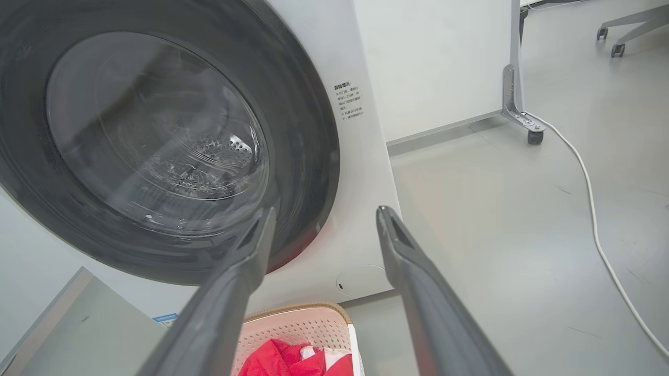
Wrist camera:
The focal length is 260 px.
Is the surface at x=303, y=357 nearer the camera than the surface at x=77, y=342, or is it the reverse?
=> surface at x=303, y=357
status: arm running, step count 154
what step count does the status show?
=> the status shows a step count of 154.
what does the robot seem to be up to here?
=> it looks like it's doing a laundry task.
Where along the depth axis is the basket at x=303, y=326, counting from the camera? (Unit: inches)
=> 19.9
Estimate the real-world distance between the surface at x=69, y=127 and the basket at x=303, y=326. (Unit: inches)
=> 19.3
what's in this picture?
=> a gripper's two grey fingers point toward a white front-loading washing machine with a dark round door, with a basket of red and white fabric below and a white cable on the grey floor to the right.
